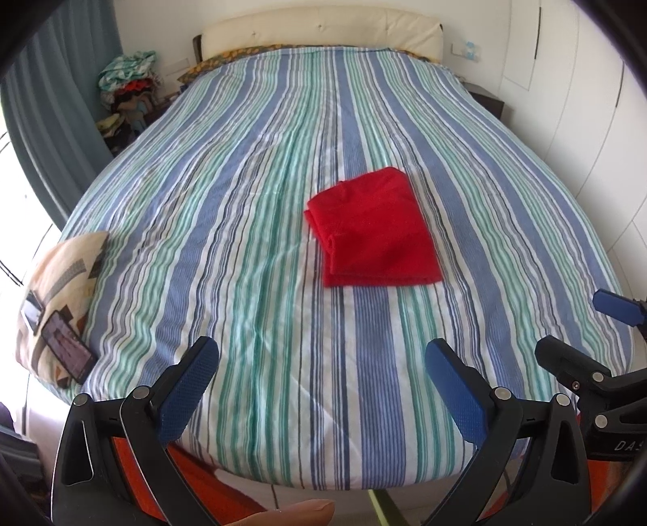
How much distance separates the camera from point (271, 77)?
3.360 ft

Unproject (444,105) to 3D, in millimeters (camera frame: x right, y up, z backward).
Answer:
(548, 708, -825)

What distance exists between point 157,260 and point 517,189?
852 mm

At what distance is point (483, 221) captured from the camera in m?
0.42

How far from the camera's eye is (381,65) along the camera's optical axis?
3.329 feet

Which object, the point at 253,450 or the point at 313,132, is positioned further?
the point at 313,132

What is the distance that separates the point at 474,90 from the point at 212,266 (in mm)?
1909

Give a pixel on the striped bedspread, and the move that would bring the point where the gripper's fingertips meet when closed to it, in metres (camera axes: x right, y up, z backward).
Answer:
(251, 226), offset (-0.125, 0.109, -0.309)

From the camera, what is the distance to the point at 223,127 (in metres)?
0.78

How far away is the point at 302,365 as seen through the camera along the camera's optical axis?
29.8 centimetres

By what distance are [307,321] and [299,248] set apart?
0.420 feet

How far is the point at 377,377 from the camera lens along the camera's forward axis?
28.3 centimetres

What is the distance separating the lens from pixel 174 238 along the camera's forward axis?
0.45 m

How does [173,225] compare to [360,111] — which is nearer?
[173,225]

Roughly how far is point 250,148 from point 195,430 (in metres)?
0.66

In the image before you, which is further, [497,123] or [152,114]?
[152,114]

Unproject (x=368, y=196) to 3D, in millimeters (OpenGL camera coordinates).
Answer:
(94, 137, -465)

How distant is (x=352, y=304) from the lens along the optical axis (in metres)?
0.34
